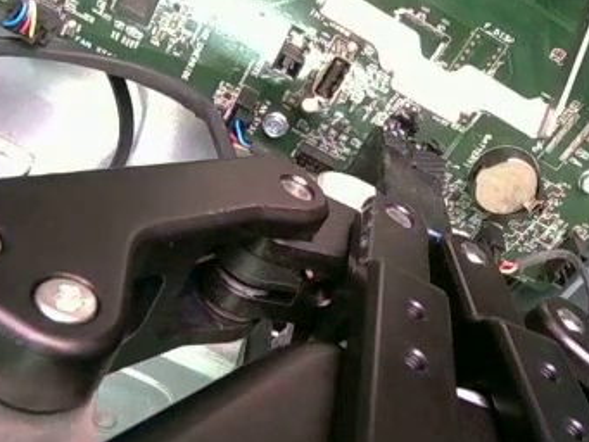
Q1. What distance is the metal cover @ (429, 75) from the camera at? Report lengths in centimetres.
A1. Approx. 19.7 cm.

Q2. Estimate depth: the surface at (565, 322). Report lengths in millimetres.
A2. Approx. 117 mm.

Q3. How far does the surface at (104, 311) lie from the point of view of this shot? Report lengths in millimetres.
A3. Approx. 73 mm.

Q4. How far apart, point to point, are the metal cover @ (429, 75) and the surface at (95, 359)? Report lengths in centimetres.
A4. Approx. 15.1 cm.

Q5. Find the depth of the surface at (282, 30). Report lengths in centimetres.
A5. Approx. 19.7 cm.

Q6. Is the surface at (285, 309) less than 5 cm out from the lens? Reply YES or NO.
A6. NO.

